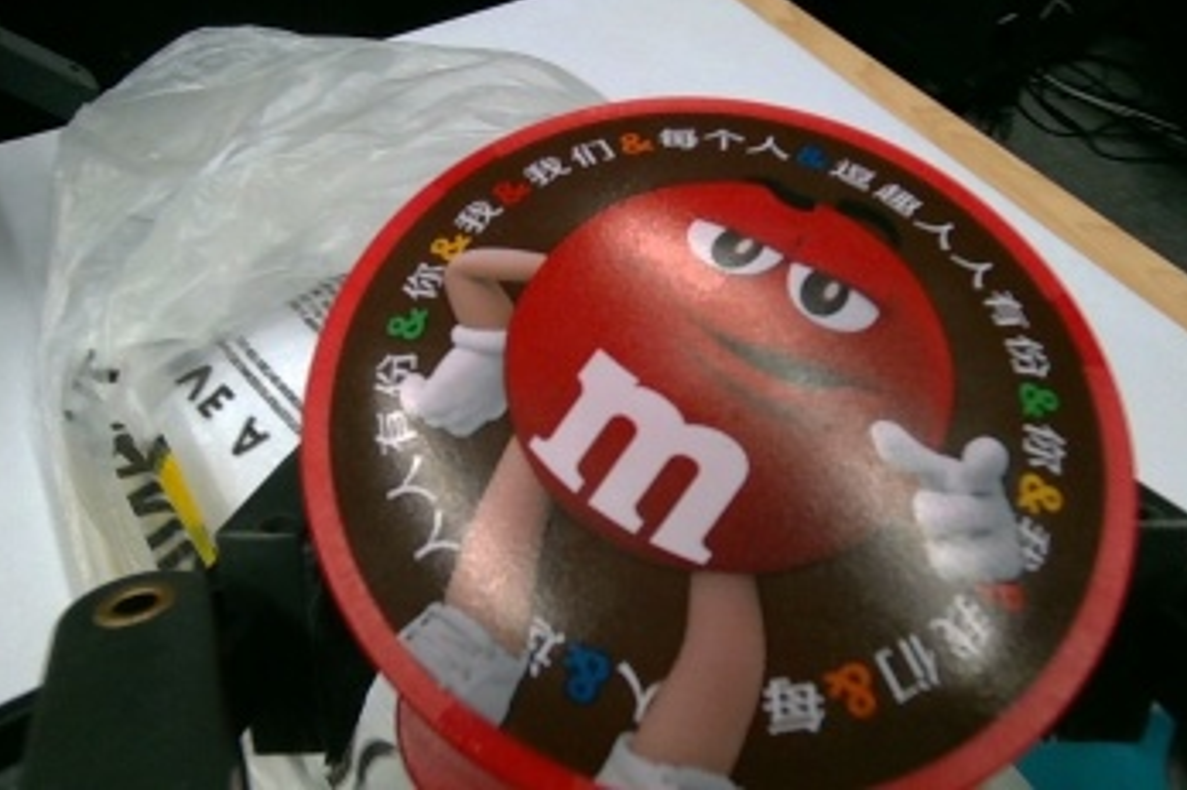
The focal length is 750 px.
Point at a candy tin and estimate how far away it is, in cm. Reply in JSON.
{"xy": [720, 466], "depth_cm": 4.9}
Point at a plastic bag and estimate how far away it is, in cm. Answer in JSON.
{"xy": [224, 176], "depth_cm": 27.2}
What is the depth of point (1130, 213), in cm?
141.1
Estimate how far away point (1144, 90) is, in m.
1.62
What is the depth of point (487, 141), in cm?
28.6
